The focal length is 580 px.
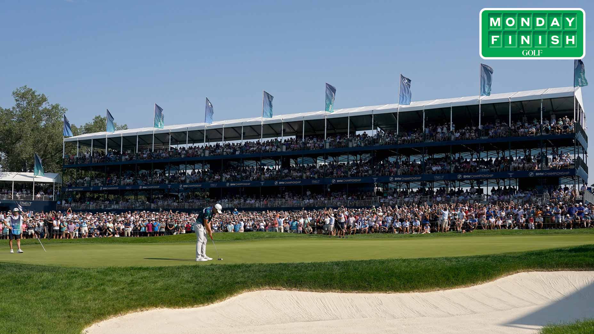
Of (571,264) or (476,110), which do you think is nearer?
(571,264)

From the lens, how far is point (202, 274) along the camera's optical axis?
507 inches

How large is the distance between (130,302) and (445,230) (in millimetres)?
23909

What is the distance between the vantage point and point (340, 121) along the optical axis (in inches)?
2286

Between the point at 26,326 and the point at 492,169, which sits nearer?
the point at 26,326

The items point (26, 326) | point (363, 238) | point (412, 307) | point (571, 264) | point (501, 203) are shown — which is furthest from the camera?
point (501, 203)

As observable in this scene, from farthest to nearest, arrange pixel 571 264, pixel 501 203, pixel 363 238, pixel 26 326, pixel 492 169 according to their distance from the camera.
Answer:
pixel 492 169 → pixel 501 203 → pixel 363 238 → pixel 571 264 → pixel 26 326

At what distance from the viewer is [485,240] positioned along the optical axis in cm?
2275

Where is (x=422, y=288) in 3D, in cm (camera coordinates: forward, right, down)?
(1237, 269, 260)

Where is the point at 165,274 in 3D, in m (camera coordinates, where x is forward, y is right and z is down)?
(12.80, -2.91, 2.40)

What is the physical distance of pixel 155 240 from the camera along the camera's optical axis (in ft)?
102

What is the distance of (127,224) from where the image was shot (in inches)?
1518

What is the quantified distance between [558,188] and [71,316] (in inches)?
1502

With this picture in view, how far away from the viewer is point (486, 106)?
1945 inches

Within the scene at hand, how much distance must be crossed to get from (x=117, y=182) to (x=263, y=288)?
57347 mm

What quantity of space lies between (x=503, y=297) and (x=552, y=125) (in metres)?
36.8

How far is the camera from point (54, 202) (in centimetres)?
7031

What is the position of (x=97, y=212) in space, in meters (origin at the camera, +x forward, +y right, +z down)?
(62.22, -21.57, 4.93)

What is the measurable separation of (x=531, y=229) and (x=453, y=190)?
17064 mm

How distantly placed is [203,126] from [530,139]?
3330cm

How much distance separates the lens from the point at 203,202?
56844 millimetres

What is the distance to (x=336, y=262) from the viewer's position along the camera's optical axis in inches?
571
